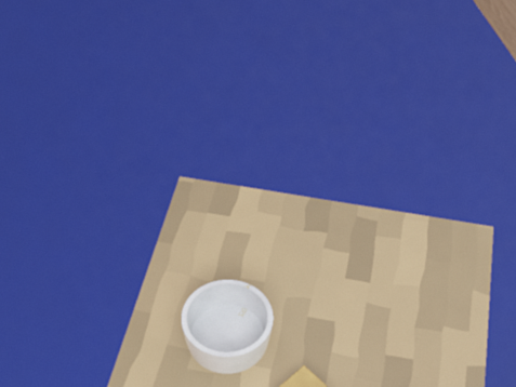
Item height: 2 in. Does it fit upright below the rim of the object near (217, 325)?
no
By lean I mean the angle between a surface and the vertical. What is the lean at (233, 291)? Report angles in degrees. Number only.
5
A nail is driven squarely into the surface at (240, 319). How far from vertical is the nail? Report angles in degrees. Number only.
0
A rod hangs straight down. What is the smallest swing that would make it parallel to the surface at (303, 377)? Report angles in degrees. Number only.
90
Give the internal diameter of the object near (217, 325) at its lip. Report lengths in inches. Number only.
2
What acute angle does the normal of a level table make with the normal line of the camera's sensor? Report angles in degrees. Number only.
41
